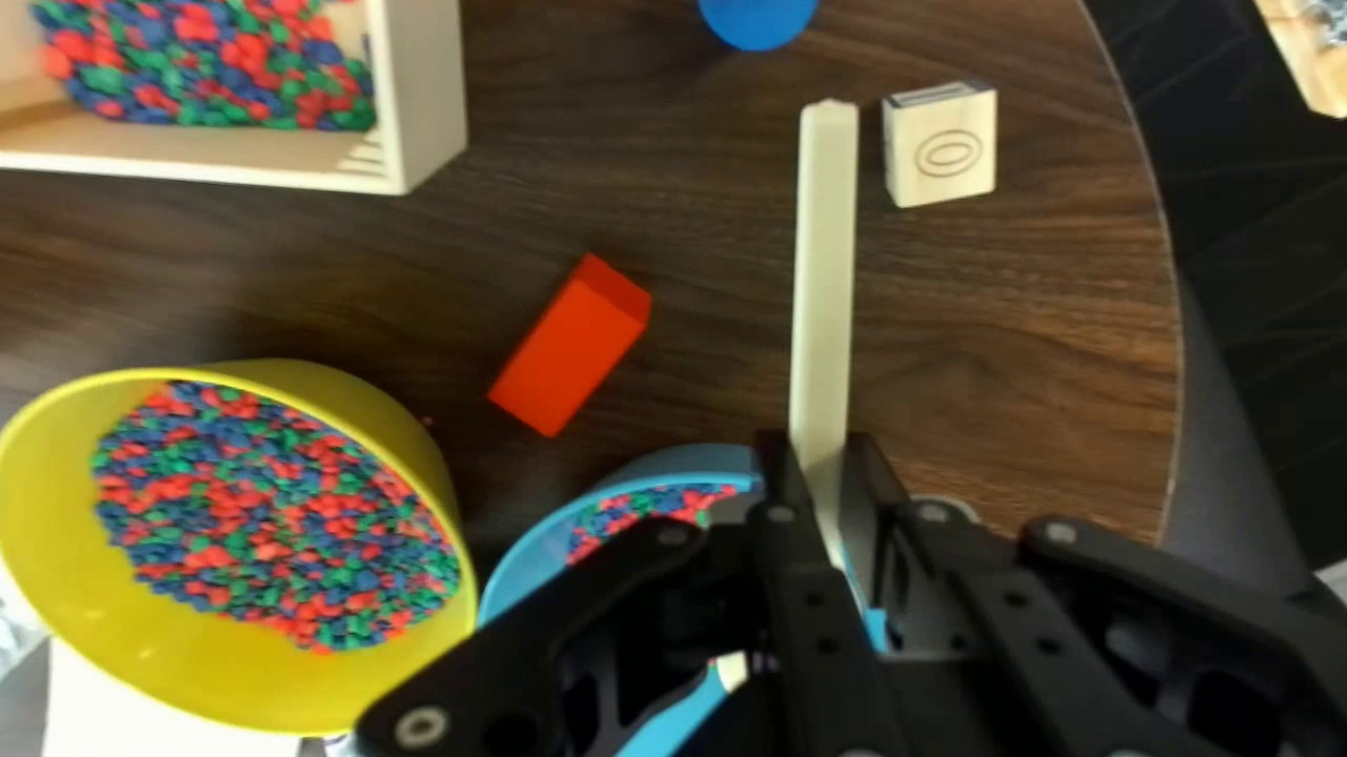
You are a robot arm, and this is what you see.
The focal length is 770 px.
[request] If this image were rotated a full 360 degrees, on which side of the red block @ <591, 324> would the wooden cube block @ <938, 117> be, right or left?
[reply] Right
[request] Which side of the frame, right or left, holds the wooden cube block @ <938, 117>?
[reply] Right
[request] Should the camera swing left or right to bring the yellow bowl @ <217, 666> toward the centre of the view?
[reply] Left
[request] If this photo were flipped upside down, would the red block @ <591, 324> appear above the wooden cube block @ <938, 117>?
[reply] Yes
